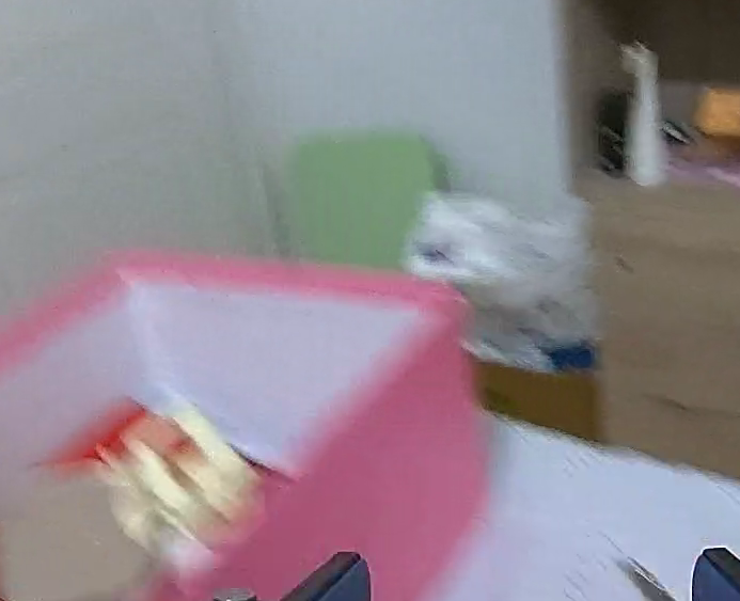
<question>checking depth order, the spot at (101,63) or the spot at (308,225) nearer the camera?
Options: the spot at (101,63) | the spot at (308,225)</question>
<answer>the spot at (101,63)</answer>
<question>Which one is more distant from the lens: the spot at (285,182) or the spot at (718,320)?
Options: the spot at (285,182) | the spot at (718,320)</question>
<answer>the spot at (285,182)</answer>
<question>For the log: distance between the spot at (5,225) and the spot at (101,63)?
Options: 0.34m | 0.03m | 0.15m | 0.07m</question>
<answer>0.34m</answer>
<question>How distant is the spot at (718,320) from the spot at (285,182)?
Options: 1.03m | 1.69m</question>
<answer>1.03m</answer>
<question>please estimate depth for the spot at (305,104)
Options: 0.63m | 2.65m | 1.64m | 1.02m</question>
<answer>1.64m</answer>
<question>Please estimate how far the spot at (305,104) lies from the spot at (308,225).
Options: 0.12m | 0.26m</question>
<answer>0.26m</answer>
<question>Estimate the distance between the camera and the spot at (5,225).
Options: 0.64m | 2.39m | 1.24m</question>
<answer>1.24m</answer>
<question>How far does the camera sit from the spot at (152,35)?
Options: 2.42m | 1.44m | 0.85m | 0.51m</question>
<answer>1.44m</answer>
